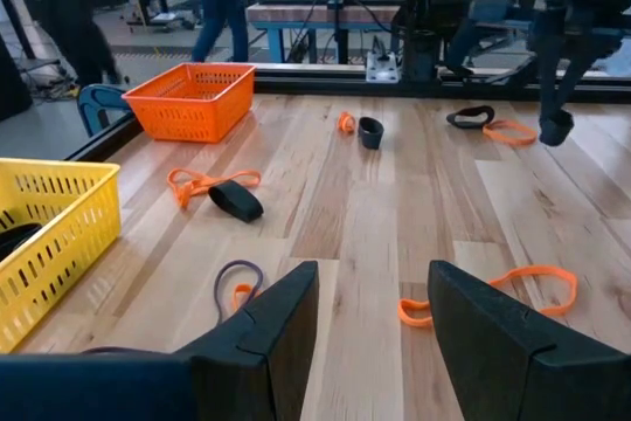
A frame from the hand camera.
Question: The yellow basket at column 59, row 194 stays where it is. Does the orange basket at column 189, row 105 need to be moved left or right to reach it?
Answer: left

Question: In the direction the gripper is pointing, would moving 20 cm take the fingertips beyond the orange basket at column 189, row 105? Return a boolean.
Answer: false

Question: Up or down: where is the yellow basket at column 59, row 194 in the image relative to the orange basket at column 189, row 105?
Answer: down

